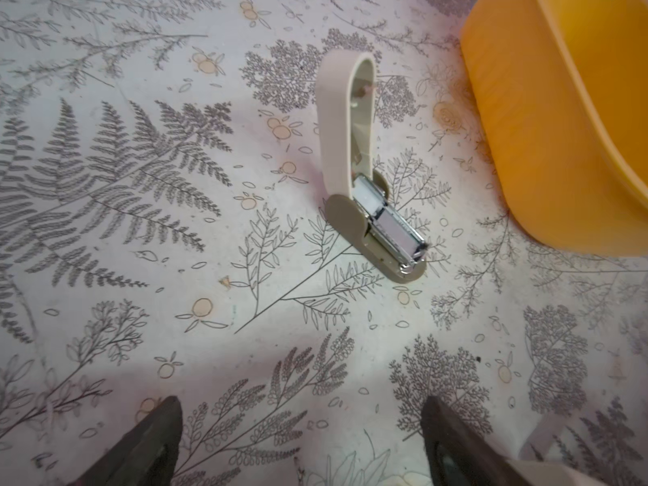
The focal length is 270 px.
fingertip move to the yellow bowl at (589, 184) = 160 mm to the right; 53 mm up; 87 mm forward
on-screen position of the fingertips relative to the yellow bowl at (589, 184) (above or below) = below
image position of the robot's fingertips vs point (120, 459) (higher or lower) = higher
